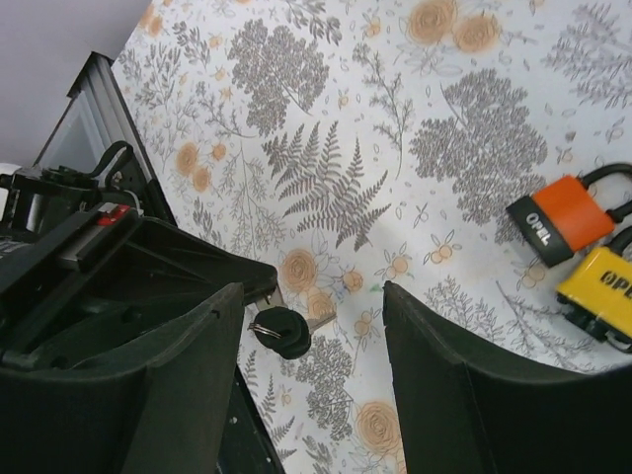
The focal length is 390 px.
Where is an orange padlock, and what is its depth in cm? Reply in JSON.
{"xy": [558, 219], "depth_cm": 22.8}
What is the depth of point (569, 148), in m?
0.248
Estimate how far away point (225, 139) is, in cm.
43.0
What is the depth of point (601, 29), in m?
0.244
